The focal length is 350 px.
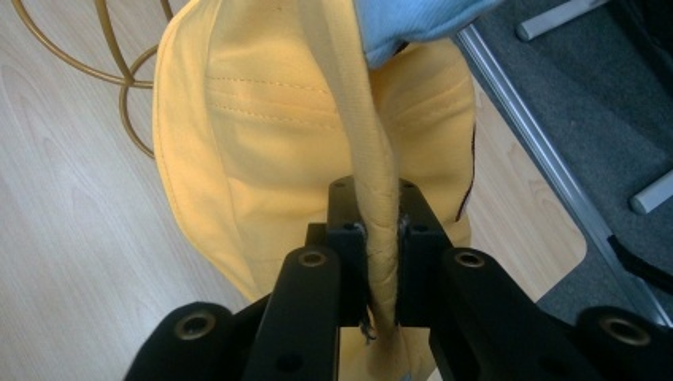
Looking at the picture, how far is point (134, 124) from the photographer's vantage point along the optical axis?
362mm

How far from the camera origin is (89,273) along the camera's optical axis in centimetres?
32.6

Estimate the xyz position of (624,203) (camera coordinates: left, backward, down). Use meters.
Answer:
(-1.019, -1.208, 0.049)

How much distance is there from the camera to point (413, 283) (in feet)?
0.265

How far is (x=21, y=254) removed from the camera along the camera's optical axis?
31.9cm

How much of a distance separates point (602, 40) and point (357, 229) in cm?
174.2

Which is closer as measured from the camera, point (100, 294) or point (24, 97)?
point (100, 294)

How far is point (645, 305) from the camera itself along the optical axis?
1130 mm

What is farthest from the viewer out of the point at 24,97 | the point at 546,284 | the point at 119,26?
the point at 546,284

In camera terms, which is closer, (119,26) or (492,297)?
(492,297)

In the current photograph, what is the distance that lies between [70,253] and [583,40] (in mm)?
1693

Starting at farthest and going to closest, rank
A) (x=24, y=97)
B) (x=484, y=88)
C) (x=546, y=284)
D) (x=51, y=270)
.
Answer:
(x=484, y=88), (x=546, y=284), (x=24, y=97), (x=51, y=270)

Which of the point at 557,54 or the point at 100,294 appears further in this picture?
the point at 557,54

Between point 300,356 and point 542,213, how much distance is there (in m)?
0.470

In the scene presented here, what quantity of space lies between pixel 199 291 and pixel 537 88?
4.342 ft

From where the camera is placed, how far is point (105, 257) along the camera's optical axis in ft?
1.088

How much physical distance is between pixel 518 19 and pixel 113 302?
150.4cm

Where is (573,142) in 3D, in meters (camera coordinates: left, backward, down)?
(-0.846, -1.218, -0.171)

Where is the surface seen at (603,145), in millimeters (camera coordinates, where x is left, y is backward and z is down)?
(-972, -1241, -163)

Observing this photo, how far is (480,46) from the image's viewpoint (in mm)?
1220

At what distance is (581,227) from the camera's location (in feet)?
3.790

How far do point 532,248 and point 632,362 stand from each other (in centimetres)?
42.7

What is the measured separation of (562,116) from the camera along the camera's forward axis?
1231 mm
